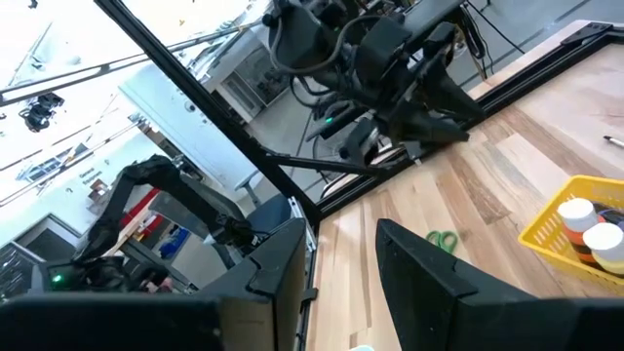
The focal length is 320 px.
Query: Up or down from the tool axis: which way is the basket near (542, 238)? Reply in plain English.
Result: To aim directly at the basket near (542, 238), the end effector must shift, in its own frame, down.
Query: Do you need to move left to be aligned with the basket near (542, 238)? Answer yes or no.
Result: No.
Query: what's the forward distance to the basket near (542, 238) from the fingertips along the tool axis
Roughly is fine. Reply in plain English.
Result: For the fingertips to be even with the basket near (542, 238), the arm must advance 9 inches.
